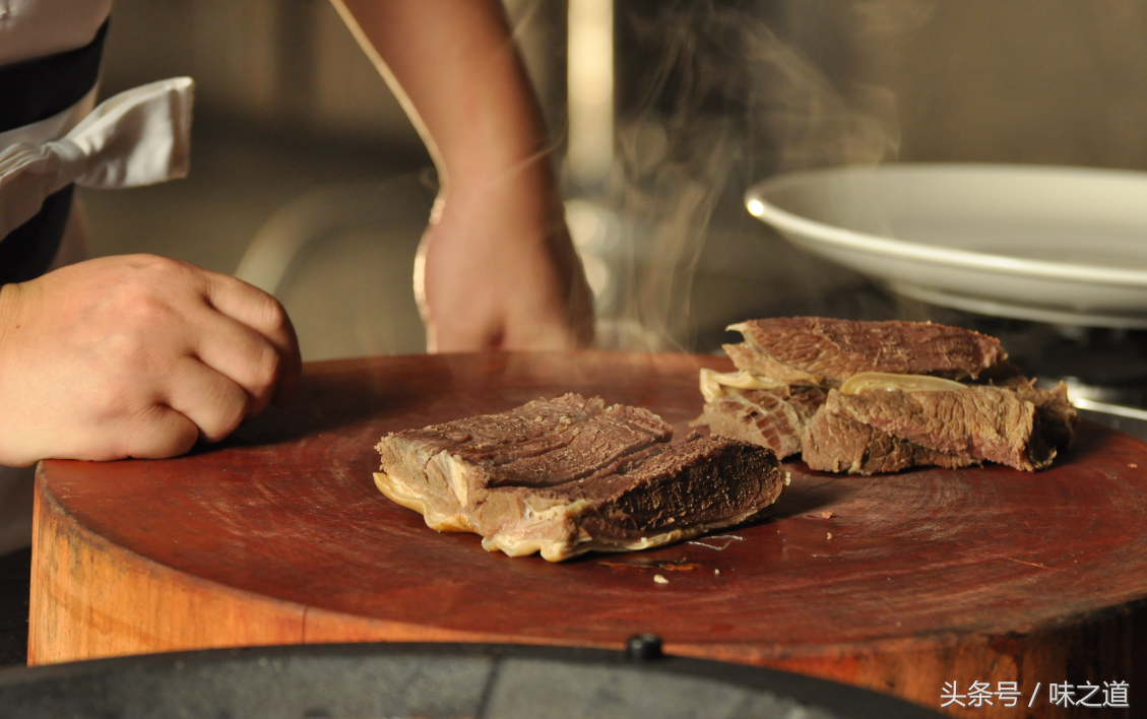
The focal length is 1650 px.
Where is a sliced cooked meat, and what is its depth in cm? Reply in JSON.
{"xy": [575, 477], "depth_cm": 55.2}
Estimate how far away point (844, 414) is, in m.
0.60
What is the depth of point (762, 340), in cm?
63.2
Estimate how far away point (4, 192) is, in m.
0.65
